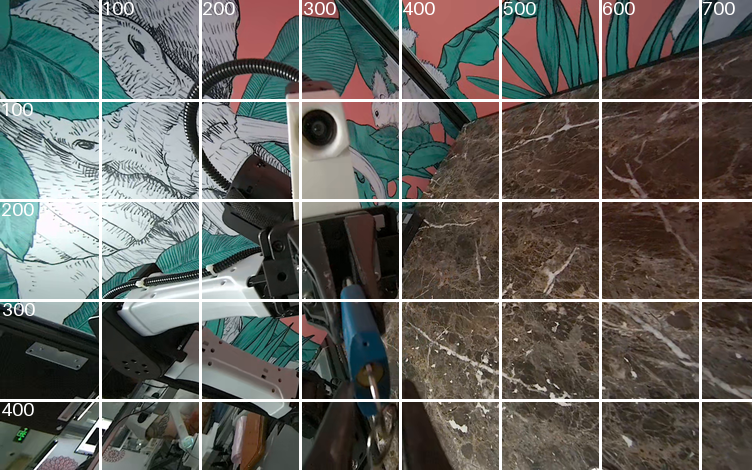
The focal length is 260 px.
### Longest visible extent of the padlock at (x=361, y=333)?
roughly 4.9 cm

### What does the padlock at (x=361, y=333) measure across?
roughly 1.4 cm

